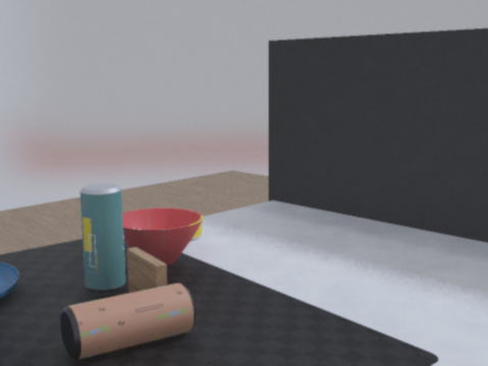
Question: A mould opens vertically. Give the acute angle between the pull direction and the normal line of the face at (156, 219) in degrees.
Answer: 60 degrees

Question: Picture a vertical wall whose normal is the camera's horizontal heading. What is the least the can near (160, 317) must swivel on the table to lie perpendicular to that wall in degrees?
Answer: 56 degrees

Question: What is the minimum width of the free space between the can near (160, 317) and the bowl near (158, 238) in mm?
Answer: 166 millimeters

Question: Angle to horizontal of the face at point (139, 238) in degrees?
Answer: 60 degrees

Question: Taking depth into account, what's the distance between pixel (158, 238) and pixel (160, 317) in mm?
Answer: 233 millimeters

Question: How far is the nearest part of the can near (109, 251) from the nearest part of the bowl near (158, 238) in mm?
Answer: 28 millimeters

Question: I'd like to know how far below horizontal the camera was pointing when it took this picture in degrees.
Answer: 11 degrees

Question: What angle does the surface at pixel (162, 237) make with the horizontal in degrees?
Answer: 62 degrees

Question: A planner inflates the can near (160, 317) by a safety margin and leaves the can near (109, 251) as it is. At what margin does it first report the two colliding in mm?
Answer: 127 millimeters

